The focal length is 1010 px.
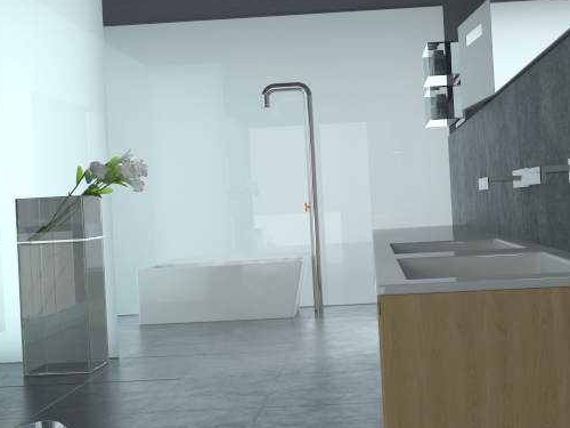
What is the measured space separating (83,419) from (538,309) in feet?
15.0

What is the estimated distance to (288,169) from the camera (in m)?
13.0

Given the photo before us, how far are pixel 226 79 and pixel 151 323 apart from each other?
3321 mm

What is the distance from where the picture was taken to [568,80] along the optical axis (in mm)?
3570

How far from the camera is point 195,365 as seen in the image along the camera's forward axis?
28.3 ft

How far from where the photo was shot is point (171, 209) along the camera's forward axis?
13176 mm

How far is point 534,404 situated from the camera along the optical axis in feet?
8.81

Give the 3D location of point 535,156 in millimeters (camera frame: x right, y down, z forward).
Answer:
(1093, -249, 4375)

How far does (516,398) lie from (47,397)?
546 cm

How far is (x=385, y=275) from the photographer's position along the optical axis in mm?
3067

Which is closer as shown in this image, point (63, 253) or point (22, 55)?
point (63, 253)

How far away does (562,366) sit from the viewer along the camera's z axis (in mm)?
2679

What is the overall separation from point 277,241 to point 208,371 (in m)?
4.88

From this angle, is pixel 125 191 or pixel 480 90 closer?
pixel 480 90

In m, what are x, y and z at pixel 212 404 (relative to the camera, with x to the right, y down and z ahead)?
(-0.49, 1.28, 6.88)

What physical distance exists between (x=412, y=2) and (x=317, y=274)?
3622 millimetres

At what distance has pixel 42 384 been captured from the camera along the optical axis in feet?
26.7

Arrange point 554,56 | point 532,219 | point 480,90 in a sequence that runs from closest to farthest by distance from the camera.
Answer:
point 554,56 → point 532,219 → point 480,90

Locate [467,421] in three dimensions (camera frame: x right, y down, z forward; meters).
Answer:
(0.49, 0.55, 2.70)

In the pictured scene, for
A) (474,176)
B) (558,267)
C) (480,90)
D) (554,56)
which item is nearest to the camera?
(558,267)

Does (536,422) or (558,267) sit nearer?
(536,422)

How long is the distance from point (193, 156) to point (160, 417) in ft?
22.6

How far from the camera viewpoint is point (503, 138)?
17.6ft
